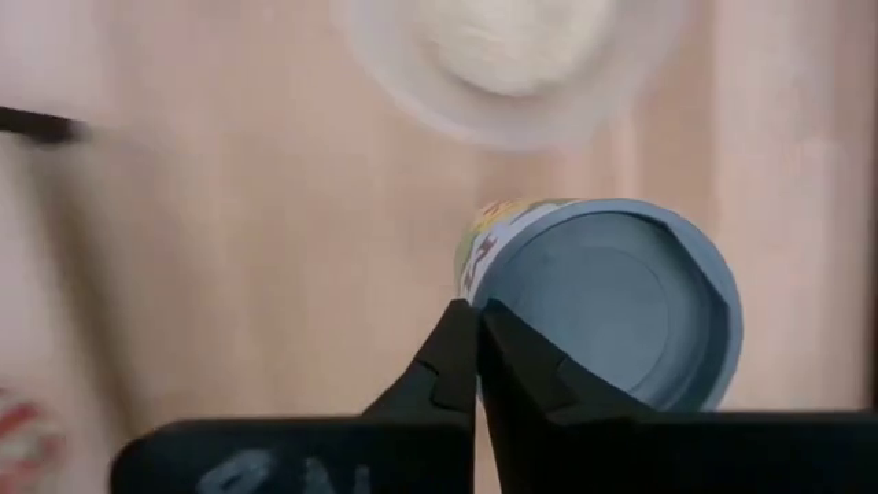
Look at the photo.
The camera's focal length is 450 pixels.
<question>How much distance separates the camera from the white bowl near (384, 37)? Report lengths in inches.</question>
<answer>The white bowl near (384, 37) sits about 9.4in away.</answer>
